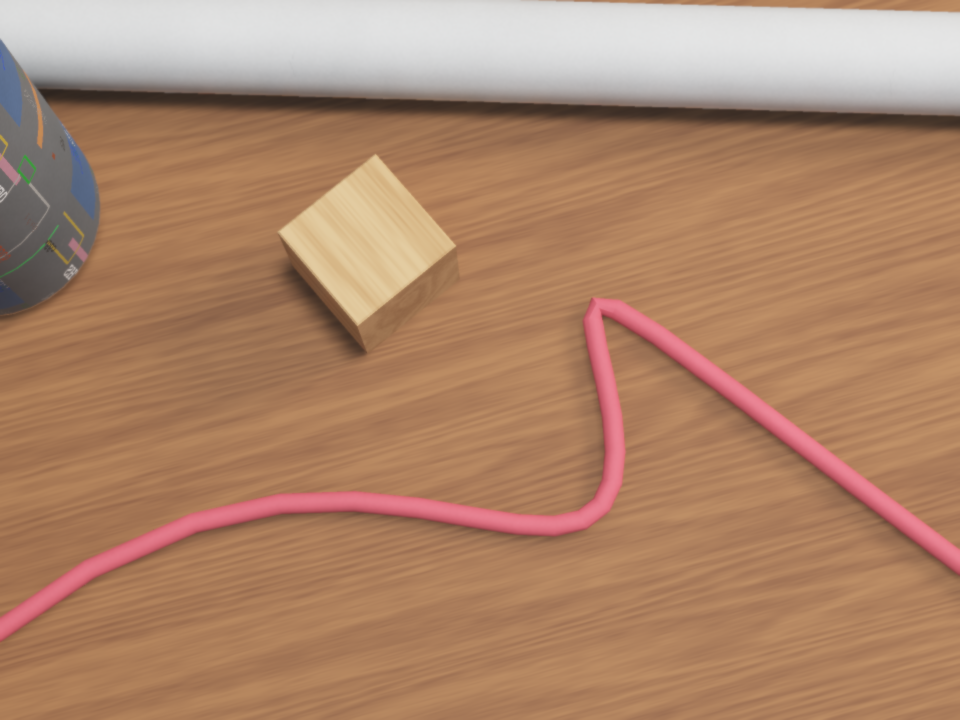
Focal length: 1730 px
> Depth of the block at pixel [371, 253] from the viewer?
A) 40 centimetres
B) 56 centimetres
A
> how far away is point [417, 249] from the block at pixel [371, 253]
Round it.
1 centimetre
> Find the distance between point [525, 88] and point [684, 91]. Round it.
4 centimetres
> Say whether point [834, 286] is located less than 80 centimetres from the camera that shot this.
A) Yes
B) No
A
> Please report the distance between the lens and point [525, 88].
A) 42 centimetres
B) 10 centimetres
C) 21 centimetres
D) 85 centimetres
A
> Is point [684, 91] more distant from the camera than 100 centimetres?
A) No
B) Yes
A
